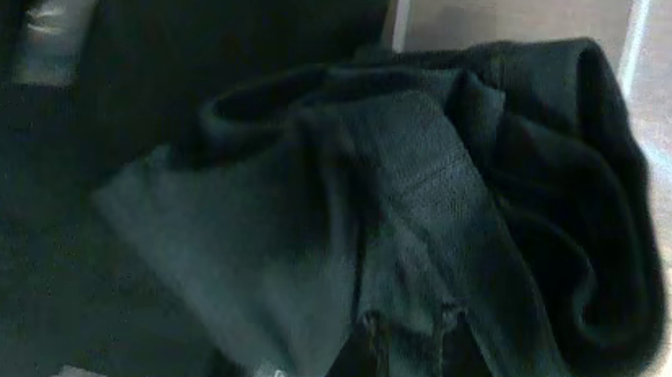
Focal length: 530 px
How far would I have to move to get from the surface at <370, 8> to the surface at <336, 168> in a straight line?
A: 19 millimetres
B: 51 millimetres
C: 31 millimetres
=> B
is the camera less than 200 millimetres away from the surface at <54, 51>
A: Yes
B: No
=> A
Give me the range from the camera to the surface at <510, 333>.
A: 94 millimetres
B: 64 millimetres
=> A
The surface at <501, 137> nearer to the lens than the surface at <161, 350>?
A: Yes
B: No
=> A
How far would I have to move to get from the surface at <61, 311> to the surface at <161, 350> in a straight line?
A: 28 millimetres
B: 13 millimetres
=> A
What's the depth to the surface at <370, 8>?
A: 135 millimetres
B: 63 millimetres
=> A
